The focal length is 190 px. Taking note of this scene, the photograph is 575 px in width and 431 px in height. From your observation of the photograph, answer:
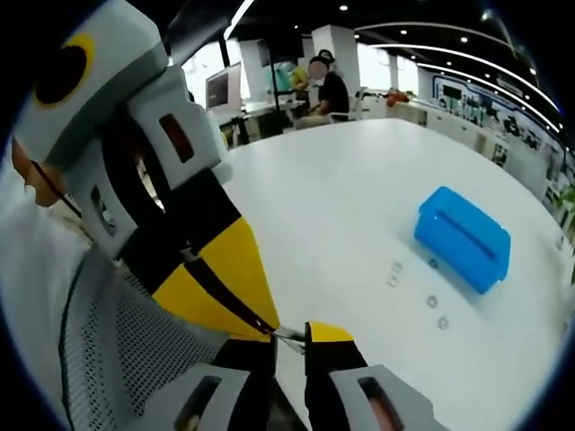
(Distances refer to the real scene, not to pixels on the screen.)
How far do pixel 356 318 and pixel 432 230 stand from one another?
0.161 metres

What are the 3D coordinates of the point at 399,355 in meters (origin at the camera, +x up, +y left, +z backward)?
(-0.131, -0.113, -0.139)

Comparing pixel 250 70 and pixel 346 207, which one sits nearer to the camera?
pixel 346 207

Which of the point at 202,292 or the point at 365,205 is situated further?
the point at 365,205

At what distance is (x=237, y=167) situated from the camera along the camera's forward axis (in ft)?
1.684

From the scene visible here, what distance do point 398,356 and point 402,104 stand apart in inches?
125.98

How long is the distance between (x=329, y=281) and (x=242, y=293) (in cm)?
17.5

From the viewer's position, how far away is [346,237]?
269 mm

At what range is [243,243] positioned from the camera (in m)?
0.062

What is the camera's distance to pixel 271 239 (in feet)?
0.936

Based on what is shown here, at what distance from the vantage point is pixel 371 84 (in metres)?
3.726

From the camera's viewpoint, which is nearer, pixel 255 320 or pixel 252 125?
pixel 255 320

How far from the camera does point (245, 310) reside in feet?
0.235

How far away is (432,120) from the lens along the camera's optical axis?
5.487 feet

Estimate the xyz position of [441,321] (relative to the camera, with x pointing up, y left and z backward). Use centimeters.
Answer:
(-11.0, -17.9, -15.0)

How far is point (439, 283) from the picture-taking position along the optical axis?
186 millimetres

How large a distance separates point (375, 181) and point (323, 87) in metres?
1.866

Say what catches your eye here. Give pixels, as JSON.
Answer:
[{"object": "tweezers", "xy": [287, 338]}]
